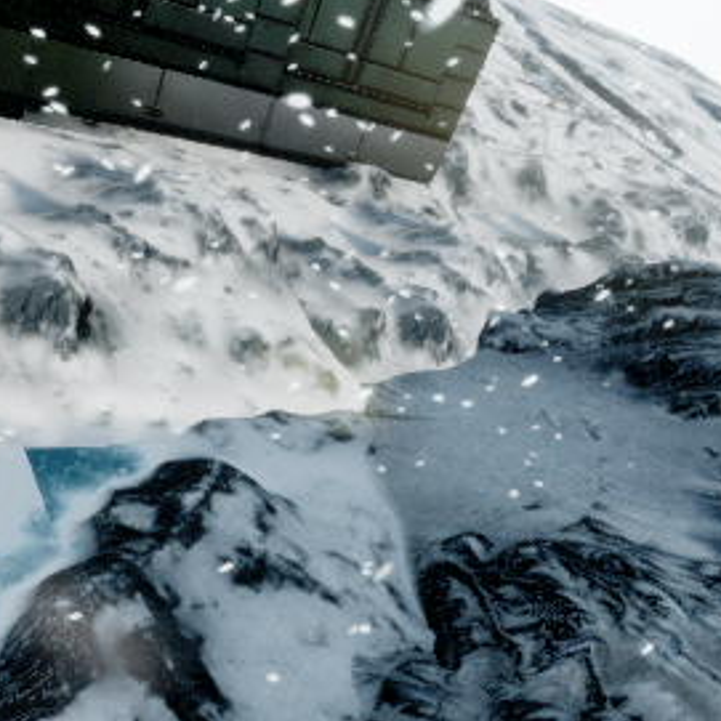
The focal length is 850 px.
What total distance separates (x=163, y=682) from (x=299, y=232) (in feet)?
27.3

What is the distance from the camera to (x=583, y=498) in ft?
26.9

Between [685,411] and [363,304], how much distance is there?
380 centimetres

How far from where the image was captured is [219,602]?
5.44 m

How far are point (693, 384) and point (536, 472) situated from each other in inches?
129

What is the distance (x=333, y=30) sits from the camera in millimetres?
12980

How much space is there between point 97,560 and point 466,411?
17.2ft

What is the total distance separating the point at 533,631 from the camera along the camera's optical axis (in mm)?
5839

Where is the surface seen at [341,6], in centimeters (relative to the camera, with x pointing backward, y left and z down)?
(-1287, 39, -480)

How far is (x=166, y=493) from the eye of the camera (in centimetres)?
604

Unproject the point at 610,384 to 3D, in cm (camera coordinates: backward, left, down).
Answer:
(-1094, -291, 39)

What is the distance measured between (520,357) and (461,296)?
1174 millimetres

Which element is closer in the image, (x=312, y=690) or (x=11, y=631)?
(x=11, y=631)

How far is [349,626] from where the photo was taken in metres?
5.92

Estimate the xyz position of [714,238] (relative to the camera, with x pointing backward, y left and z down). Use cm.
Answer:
(-2358, -852, -275)

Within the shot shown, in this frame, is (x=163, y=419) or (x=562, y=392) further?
(x=562, y=392)

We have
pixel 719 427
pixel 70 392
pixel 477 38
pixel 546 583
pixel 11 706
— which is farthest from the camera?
pixel 477 38

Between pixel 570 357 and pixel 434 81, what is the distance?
18.0 feet

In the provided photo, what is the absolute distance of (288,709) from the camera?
4876mm

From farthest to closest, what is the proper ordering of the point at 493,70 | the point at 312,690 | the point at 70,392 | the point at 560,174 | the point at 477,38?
the point at 493,70, the point at 560,174, the point at 477,38, the point at 70,392, the point at 312,690

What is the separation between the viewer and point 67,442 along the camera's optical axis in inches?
264

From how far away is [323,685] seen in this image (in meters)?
5.31

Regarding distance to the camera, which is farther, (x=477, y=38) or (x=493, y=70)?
(x=493, y=70)
